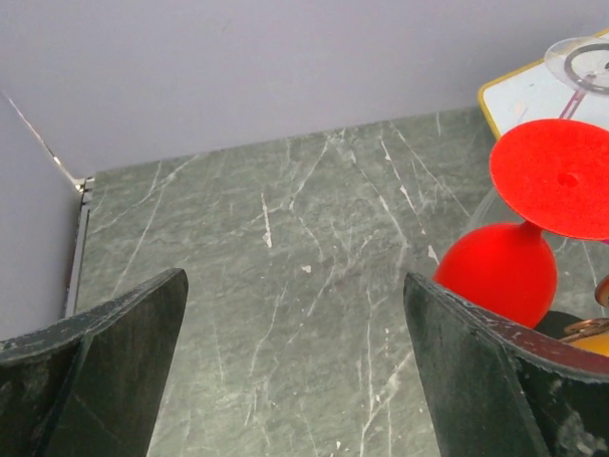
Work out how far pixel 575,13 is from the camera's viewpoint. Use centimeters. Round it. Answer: Approx. 62 cm.
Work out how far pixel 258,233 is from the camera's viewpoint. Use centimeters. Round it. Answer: Approx. 59 cm.
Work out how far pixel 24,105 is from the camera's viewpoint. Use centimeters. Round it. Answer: Approx. 55 cm.
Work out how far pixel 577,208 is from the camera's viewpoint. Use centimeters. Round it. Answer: Approx. 18 cm.
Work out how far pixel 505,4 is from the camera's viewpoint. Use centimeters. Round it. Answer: Approx. 59 cm.
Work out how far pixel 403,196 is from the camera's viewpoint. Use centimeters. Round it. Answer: Approx. 62 cm.
